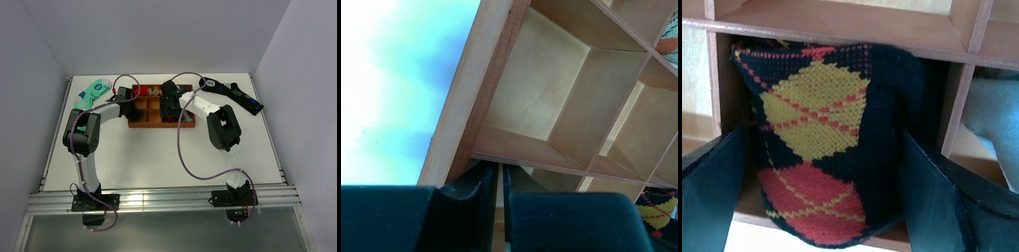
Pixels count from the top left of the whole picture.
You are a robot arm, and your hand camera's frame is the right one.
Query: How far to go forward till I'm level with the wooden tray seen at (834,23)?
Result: The approach-axis offset between the TCP and the wooden tray seen at (834,23) is 1.7 centimeters.
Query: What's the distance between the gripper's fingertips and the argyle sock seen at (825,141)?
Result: The argyle sock seen at (825,141) lies roughly 3.5 centimeters from the fingertips.
